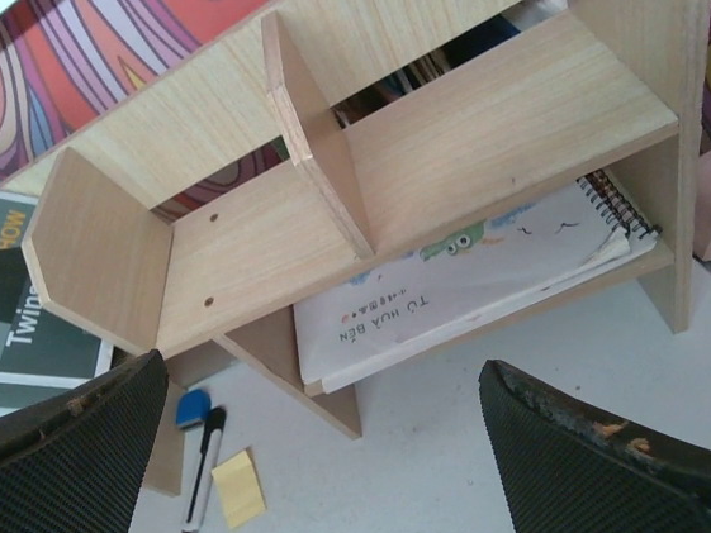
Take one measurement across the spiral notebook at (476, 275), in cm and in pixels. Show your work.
Real size ≈ 29.7 cm
Edge pixels: (299, 353), (634, 207)
Size in pixels = √((634 - 299)² + (353 - 207)²) = 365 px
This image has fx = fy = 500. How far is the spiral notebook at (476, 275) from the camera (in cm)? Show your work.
Depth = focal length × real size / size in pixels = 500 × 29.7 / 365 = 40.7 cm
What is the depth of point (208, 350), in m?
0.72
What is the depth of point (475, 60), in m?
0.37
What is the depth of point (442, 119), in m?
0.36
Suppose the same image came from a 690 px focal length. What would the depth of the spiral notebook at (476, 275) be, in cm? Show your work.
Depth = focal length × real size / size in pixels = 690 × 29.7 / 365 = 56.1 cm
